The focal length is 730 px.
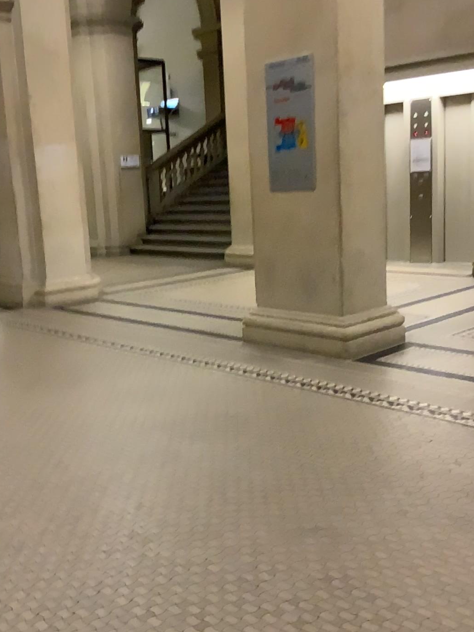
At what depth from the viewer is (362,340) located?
496 cm

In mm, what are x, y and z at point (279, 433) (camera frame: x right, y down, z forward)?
(206, 571, 3576)

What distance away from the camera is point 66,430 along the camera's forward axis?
3717mm

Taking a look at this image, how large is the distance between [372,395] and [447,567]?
1804mm

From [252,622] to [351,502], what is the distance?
0.84 meters

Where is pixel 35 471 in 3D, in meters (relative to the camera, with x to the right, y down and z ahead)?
(-0.88, 0.68, 3.21)

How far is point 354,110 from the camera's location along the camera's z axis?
4.85m

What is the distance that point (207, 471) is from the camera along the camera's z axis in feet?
10.4

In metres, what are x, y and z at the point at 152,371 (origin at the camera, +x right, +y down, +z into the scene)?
(-0.55, 0.36, 4.72)

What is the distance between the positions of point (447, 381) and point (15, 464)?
8.07ft

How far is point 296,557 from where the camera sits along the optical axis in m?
2.43

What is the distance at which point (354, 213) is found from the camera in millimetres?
4884

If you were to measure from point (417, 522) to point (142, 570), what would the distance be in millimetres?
985

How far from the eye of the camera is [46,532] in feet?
8.70

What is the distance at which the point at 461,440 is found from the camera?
3.39 m

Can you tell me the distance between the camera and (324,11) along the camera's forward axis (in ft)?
16.1
